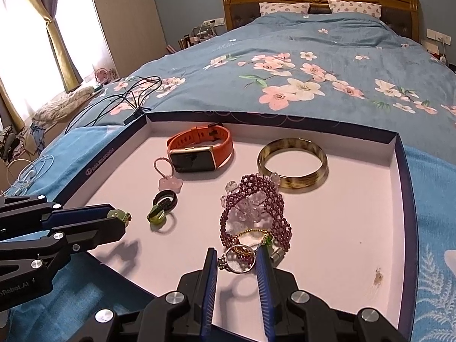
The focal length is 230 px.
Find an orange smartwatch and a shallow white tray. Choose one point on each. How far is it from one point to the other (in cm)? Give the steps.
Orange smartwatch: pixel (199, 149), depth: about 19.9 cm
Shallow white tray: pixel (358, 238), depth: about 14.0 cm
Difference in the image plane: about 13.5 cm
Depth difference = 19.9 - 14.0 = 5.9 cm
Straight-line distance = sqrt(difference in the image plane^2 + depth difference^2) = sqrt(13.5^2 + 5.9^2) = 14.7 cm
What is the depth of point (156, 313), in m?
0.069
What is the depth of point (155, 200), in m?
0.196
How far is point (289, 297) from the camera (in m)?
0.078
